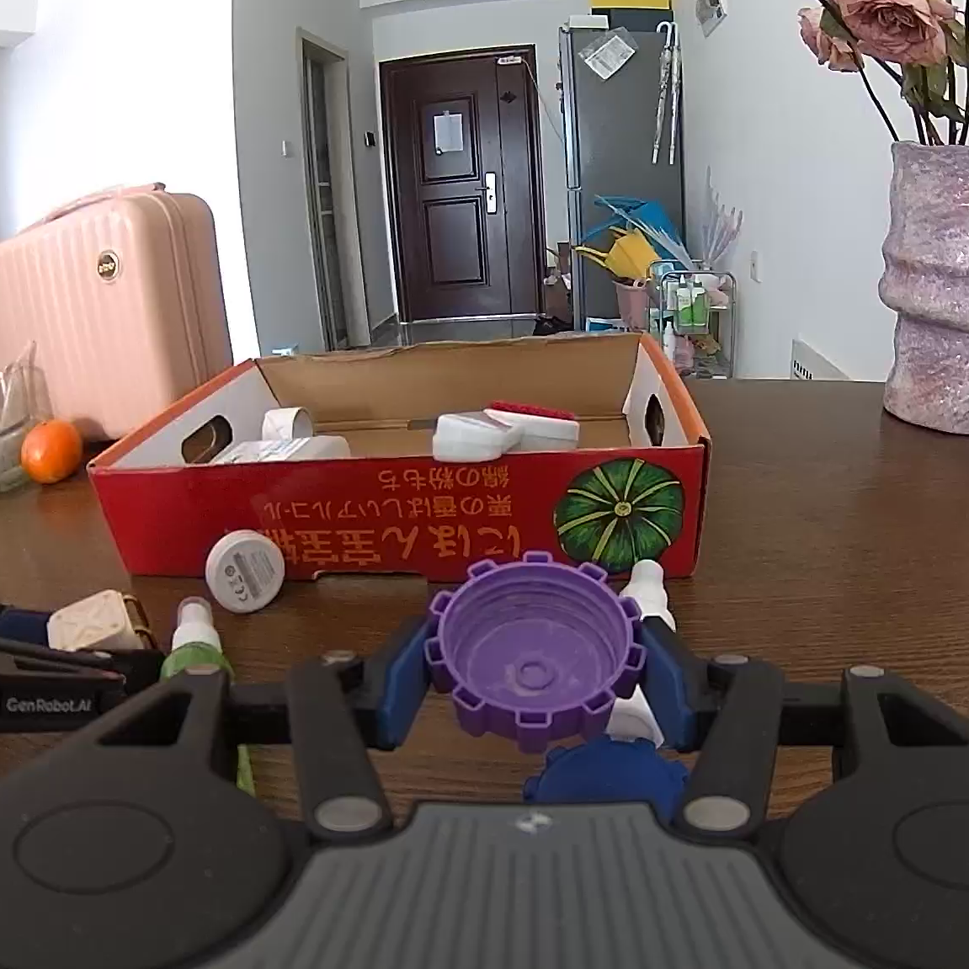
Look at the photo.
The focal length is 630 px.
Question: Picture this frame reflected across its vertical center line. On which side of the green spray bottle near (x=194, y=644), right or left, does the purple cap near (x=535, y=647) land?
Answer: left

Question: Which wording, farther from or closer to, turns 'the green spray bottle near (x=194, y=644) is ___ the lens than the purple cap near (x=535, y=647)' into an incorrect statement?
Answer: closer to

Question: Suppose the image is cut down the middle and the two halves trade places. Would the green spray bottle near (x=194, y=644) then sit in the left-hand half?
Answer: no

